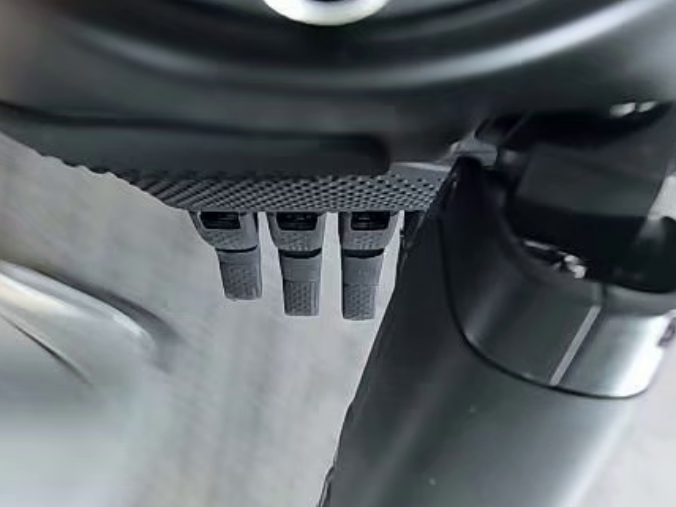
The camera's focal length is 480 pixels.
Query: Which is nearer to the camera, would you say: the surface at [92, 275] or the surface at [405, 316]?
Result: the surface at [405, 316]
Query: What depth does the camera see the surface at [285, 234] at? Answer in mm. A rough figure will do.
Result: 154 mm
Query: Say the depth of the surface at [283, 160]. Answer in mm. A rough figure will do.
Result: 63 mm
